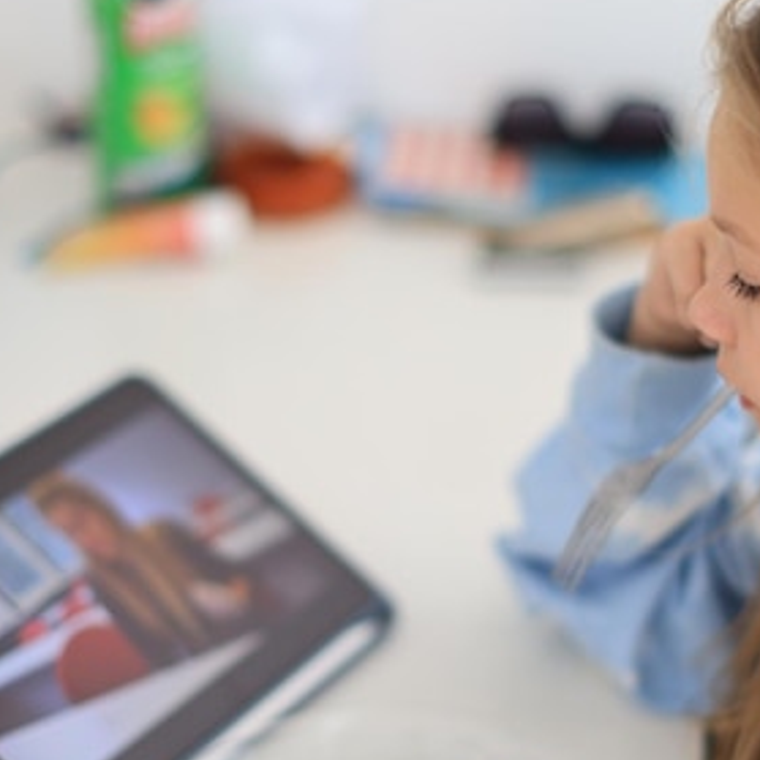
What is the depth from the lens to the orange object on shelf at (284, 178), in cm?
152.5
